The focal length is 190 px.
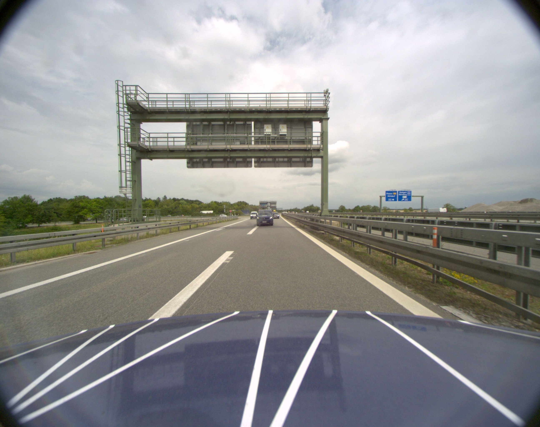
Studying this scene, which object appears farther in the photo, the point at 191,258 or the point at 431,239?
the point at 191,258

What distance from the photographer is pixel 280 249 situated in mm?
8267

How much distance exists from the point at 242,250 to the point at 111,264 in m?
4.59

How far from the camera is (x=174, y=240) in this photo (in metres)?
12.4

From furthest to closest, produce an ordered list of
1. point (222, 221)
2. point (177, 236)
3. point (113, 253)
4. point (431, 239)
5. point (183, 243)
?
point (222, 221) → point (177, 236) → point (183, 243) → point (113, 253) → point (431, 239)

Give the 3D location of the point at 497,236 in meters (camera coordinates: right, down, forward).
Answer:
(5.15, 0.46, 4.32)

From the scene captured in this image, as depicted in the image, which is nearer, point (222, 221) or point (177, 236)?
point (177, 236)

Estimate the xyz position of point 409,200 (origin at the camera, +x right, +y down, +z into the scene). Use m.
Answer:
(51.14, -5.51, 70.23)

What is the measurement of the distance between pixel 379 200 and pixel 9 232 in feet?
334

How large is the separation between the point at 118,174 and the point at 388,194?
3096 inches

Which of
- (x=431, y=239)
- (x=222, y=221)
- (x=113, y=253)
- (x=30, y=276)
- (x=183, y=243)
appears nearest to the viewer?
(x=431, y=239)

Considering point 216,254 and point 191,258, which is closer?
point 191,258

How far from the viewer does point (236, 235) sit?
1372cm

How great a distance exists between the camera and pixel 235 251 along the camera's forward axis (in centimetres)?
800

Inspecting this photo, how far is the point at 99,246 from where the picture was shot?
11.1m

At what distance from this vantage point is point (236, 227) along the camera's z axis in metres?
20.2

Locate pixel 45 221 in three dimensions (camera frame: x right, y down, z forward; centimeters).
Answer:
(-9460, 268, 7955)

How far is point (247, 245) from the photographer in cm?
949

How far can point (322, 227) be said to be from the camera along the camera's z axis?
10861 mm

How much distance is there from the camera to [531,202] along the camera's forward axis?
6525 cm

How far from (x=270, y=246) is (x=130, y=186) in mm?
12174

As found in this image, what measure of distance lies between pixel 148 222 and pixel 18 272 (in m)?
9.24

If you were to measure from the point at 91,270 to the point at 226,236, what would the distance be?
805cm
